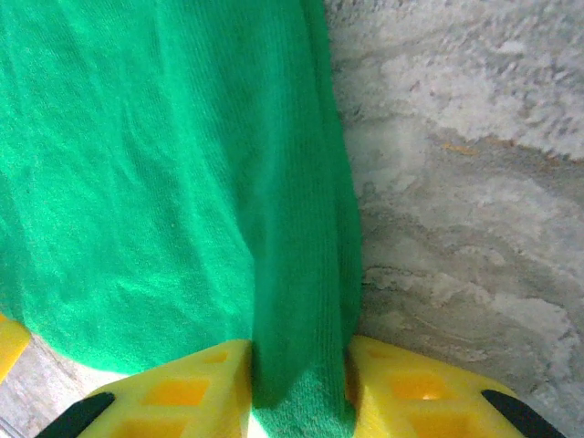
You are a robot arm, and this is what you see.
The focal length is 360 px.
<question>Tell me how the hand must move, in its own frame, to be at the green cloth at [179, 214].
1: 3.3 cm right / 3.1 cm up / 2.1 cm forward 2: 3.3 cm left / 3.1 cm down / 2.1 cm forward 3: 3.3 cm right / 3.1 cm down / 2.1 cm forward 4: 3.3 cm left / 3.1 cm up / 2.1 cm forward</question>
<answer>4</answer>
